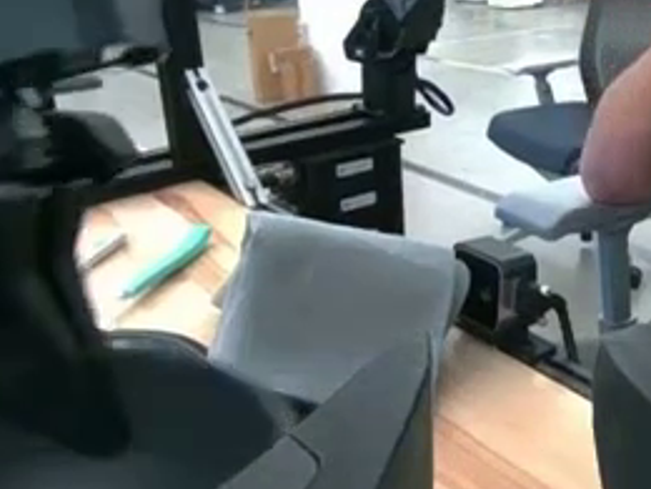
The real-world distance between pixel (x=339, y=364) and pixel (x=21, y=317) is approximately 23.5cm.
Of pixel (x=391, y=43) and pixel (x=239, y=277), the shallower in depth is pixel (x=239, y=277).
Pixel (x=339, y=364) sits 44.2cm from the camera.
